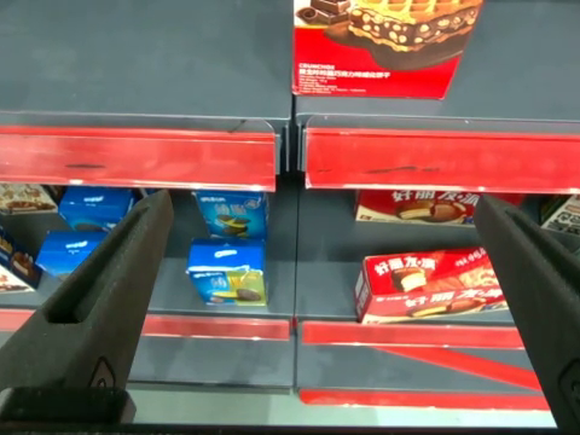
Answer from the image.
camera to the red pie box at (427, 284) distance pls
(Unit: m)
0.468
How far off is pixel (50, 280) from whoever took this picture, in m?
0.587
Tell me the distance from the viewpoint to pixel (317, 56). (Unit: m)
0.208
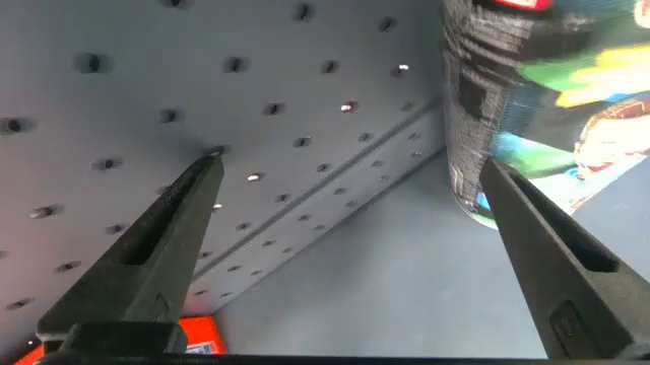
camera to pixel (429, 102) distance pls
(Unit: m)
0.160
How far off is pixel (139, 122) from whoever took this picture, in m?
0.092
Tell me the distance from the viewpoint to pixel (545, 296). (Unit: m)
0.087
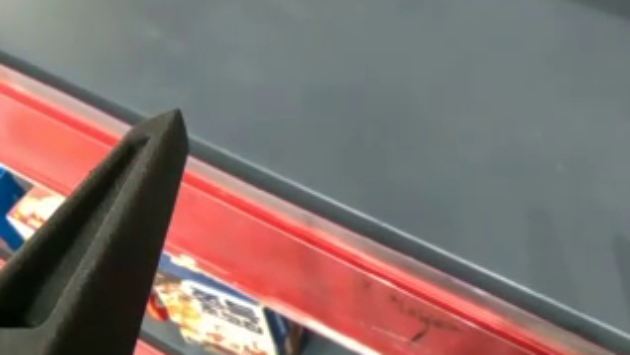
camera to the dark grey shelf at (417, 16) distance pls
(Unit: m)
0.222
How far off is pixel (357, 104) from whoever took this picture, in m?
0.201
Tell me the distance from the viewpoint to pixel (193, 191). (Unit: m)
0.187
